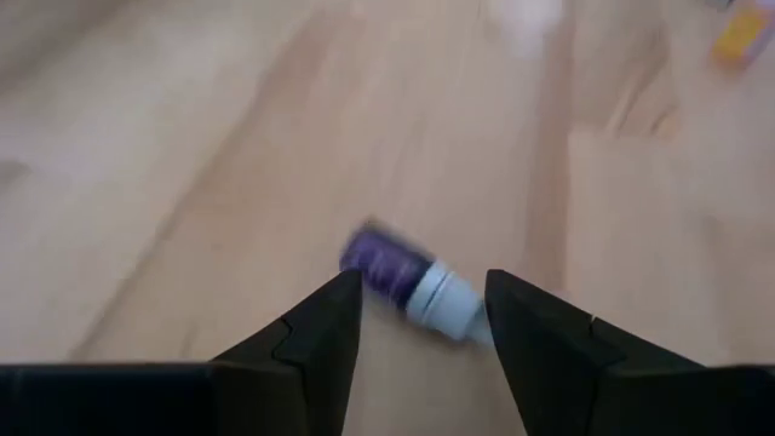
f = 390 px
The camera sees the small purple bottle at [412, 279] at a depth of 12 cm.
